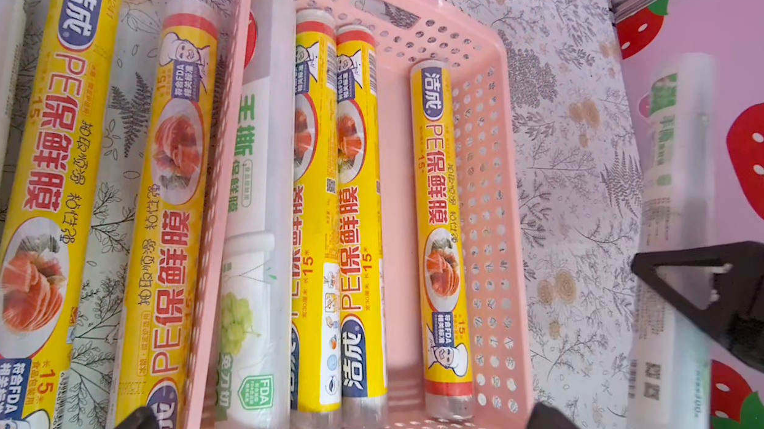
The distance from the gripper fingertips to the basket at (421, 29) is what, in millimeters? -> 346 mm.
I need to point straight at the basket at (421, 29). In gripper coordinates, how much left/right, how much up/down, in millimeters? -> 64 mm to the right; 37 mm up.
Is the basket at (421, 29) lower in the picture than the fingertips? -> No.
